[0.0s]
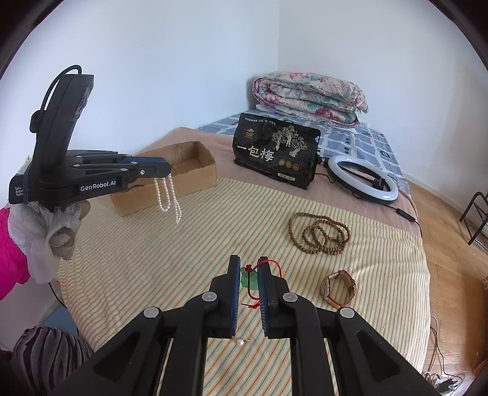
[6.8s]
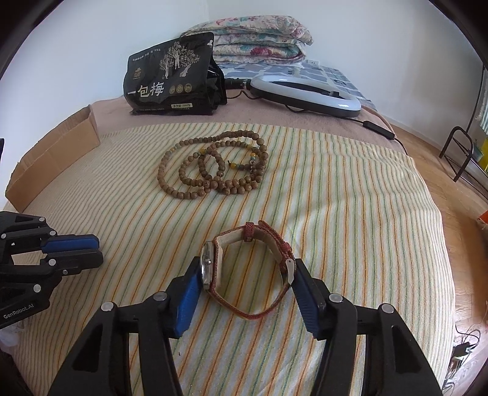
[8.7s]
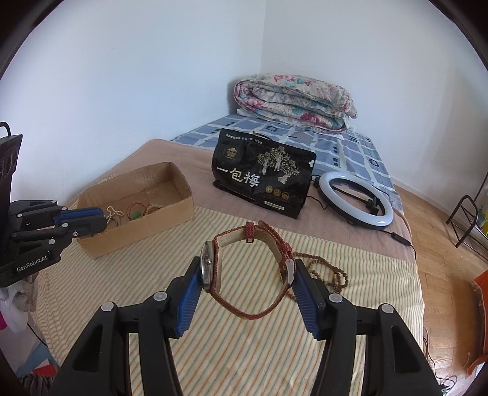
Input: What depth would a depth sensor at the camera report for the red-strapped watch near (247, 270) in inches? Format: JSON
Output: {"estimate_in": 12.1}
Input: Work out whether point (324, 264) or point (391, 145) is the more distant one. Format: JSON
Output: {"estimate": "point (391, 145)"}
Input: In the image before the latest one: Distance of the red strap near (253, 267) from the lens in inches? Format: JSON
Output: {"estimate_in": 4.9}
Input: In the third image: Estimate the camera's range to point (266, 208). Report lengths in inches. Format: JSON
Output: {"estimate_in": 17.2}
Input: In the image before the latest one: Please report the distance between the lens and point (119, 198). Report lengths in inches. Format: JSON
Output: {"estimate_in": 6.6}
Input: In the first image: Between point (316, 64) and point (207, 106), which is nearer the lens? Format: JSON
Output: {"estimate": "point (207, 106)"}
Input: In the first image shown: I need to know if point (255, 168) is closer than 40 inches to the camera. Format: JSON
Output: {"estimate": true}
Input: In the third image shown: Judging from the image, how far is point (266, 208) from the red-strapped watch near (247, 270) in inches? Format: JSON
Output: {"estimate_in": 6.9}
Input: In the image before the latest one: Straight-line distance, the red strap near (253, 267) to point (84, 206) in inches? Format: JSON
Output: {"estimate_in": 8.2}
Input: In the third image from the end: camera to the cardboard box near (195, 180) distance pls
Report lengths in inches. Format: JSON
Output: {"estimate_in": 16.2}
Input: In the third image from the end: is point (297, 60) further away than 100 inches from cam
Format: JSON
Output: {"estimate": false}
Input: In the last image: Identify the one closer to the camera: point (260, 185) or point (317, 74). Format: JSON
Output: {"estimate": "point (260, 185)"}
